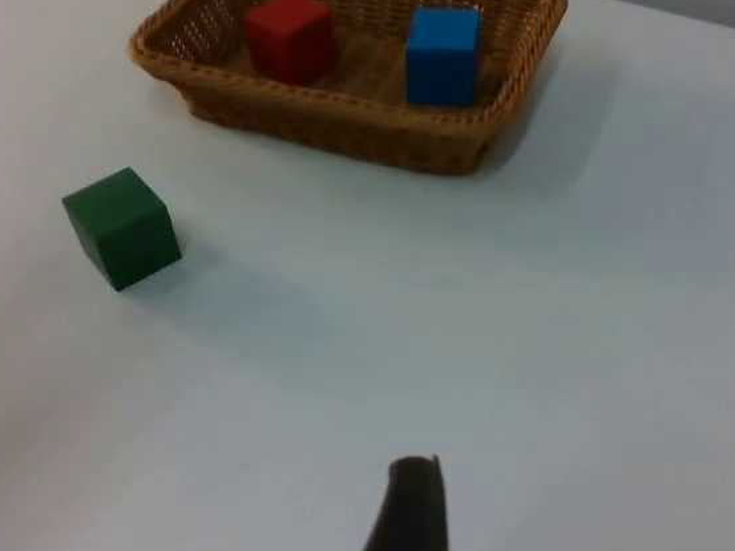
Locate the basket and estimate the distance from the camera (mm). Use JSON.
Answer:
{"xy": [342, 118], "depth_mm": 547}

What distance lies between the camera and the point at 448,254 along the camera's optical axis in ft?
1.75

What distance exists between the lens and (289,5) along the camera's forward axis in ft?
2.08

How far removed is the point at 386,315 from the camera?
501 millimetres

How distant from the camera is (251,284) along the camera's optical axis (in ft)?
1.72

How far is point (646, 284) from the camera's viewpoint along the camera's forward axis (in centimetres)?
50.7

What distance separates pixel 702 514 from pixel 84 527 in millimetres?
313

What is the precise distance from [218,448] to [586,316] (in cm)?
23.1

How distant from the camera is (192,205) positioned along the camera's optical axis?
0.58 metres

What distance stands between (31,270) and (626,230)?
0.40 meters

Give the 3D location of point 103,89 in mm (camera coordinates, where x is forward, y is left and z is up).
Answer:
(679, 219, 154)

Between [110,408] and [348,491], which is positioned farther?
[110,408]

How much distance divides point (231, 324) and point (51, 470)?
0.13 meters

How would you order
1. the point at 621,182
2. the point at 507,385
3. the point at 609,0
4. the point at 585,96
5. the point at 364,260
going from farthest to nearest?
the point at 609,0
the point at 585,96
the point at 621,182
the point at 364,260
the point at 507,385

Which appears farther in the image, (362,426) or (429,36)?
(429,36)

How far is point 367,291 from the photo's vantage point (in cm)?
51.5

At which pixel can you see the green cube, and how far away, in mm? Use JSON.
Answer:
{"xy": [122, 229], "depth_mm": 499}

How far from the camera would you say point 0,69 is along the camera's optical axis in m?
0.71

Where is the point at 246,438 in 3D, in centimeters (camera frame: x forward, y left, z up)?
(44.7, 6.7, -9.1)
